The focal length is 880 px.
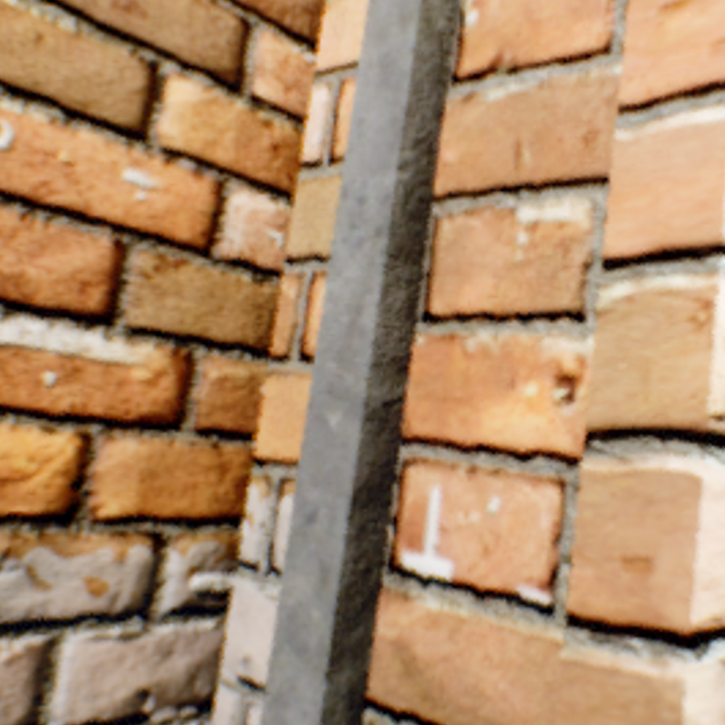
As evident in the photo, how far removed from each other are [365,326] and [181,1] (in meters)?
0.30

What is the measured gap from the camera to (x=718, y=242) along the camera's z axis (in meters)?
0.49

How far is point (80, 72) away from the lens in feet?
2.23

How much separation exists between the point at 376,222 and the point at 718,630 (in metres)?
0.39

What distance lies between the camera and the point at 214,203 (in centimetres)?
76

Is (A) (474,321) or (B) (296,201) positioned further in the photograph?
(B) (296,201)

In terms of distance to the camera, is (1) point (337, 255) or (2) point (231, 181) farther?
(2) point (231, 181)

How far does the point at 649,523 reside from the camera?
0.50m

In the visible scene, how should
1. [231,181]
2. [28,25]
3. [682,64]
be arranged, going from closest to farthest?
[682,64]
[28,25]
[231,181]

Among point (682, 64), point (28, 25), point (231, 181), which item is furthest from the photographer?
point (231, 181)

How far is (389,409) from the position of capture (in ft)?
2.25

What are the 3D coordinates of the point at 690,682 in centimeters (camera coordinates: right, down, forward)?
(18, 18, 47)

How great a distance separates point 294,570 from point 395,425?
0.13 meters

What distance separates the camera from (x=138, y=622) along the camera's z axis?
73 cm

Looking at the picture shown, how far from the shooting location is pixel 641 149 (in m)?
0.54

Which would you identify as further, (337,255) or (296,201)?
(296,201)

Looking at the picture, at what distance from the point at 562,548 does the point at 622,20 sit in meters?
0.38

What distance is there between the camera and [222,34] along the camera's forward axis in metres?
0.76

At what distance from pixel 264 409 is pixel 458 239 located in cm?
24

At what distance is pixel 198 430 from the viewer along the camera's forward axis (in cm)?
75

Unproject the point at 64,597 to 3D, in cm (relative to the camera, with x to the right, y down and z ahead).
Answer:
(-21, 17, 69)

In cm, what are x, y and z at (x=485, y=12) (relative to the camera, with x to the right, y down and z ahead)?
(10, -29, 70)

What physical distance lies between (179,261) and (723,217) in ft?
1.42
